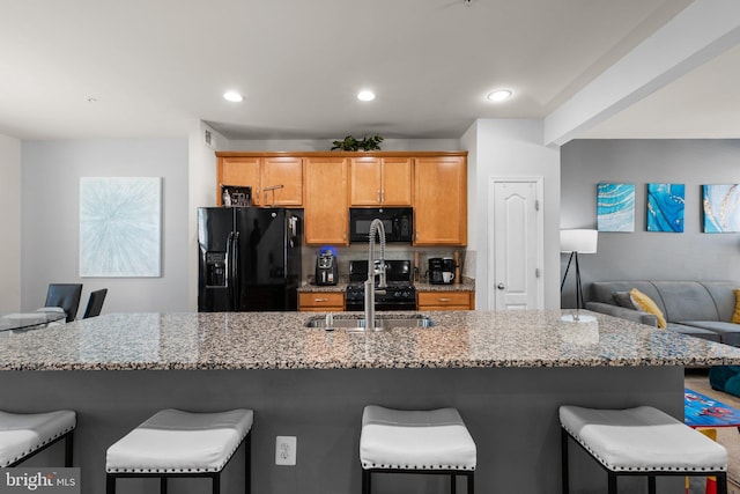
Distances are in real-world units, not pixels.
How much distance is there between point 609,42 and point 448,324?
6.54ft

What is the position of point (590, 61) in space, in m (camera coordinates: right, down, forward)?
(1.47, -1.24, 2.66)

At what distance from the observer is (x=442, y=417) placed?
1.48 meters

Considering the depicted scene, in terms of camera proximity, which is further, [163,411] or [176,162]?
[176,162]

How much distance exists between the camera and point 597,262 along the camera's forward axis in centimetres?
475

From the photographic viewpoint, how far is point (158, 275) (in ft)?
14.5

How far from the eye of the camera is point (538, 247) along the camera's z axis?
380cm

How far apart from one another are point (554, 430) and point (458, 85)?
8.01 feet

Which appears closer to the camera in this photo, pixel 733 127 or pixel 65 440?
pixel 65 440

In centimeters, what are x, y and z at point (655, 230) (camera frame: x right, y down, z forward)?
(344, -20, 479)

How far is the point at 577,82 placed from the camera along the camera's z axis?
2.99m

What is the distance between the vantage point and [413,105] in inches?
136

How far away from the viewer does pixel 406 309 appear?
380 centimetres

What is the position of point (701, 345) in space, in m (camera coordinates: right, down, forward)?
(1.26, 0.37, 1.51)

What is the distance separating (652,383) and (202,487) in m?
1.90

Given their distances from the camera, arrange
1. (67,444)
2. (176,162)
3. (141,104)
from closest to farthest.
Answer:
(67,444) → (141,104) → (176,162)

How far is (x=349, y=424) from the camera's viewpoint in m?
1.63

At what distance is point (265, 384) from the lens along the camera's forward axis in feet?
5.33

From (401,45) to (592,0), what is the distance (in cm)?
103

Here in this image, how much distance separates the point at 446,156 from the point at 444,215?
62 centimetres

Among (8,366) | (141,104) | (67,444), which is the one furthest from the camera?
(141,104)

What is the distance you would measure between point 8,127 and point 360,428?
4795mm

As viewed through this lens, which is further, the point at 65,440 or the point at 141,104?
the point at 141,104
